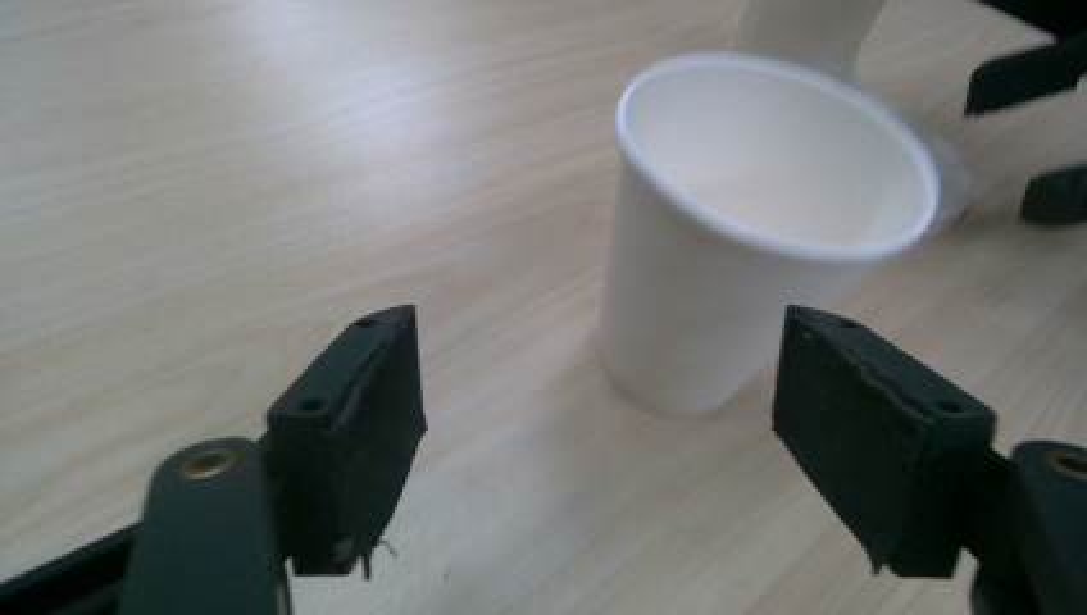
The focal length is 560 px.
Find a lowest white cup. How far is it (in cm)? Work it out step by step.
Position in the image: (780, 188)
Endpoints: (759, 367), (785, 65)
Size in pixels = √((785 − 759)² + (367 − 65)²) = 303 px
True size ≈ 8.6 cm
Distance = focal length × true size / size in pixels = 560 × 8.6 / 303 = 15.9 cm
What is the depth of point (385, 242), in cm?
22.4
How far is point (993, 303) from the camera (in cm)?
24.2
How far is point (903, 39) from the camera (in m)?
0.39
